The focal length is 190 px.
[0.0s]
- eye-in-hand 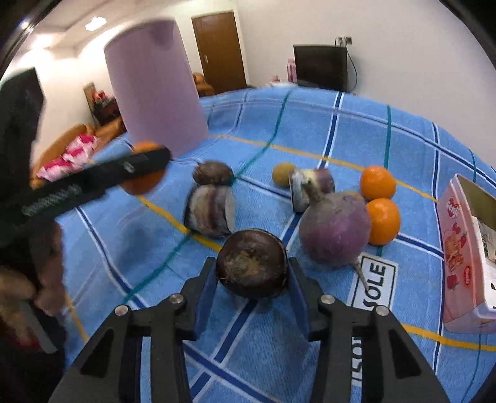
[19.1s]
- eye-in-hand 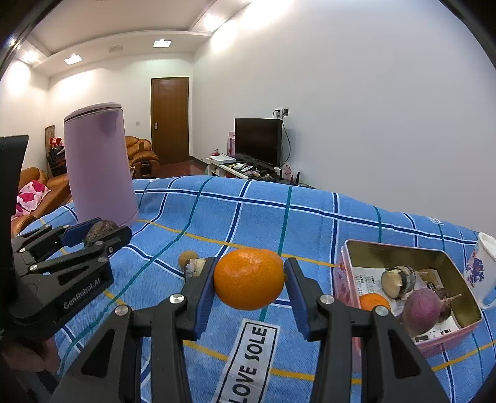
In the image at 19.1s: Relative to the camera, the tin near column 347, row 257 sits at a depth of 19 centimeters.
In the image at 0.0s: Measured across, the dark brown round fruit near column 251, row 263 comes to 4 centimeters.
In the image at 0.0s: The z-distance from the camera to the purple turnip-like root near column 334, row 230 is 10 centimeters.
